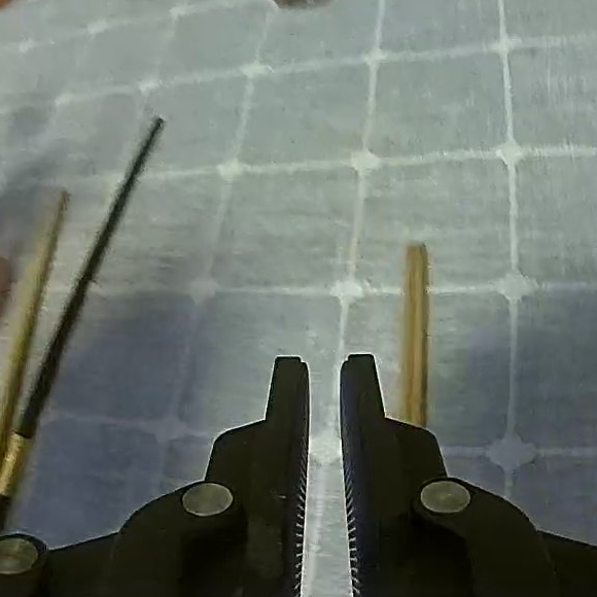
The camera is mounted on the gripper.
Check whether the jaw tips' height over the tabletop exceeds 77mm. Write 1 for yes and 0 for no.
1
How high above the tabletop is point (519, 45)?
0mm
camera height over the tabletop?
245mm
